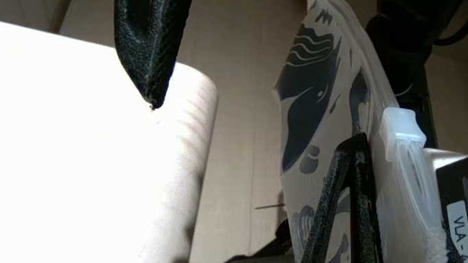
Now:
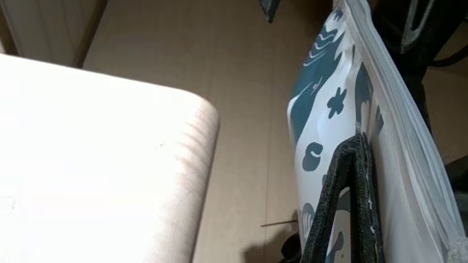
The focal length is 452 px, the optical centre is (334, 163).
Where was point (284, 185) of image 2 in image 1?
[270, 164]
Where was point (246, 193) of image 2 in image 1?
[232, 173]
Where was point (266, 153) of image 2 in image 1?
[252, 131]
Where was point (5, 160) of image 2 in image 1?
out of view
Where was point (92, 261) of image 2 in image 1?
[86, 248]
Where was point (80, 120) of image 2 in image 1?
[69, 93]
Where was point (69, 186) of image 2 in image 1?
[58, 165]
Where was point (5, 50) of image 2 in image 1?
out of view
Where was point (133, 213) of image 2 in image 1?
[130, 196]
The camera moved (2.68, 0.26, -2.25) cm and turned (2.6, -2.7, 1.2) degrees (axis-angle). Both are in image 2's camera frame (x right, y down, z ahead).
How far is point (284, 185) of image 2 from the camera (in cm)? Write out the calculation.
In image 1: (270, 164)
Lens distortion: small
Without the rotation = (270, 164) rotated by (-2.6, 2.7, -1.2) degrees = (292, 186)
Shift in x = 292 - 284 = 8 px, too small to triangulate
Estimated depth ~ 131.7 cm
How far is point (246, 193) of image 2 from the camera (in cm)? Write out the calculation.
In image 1: (232, 173)
Lens distortion: small
Without the rotation = (232, 173) rotated by (-2.6, 2.7, -1.2) degrees = (254, 195)
Shift in x = 254 - 246 = 8 px, too small to triangulate
Estimated depth ~ 126.7 cm
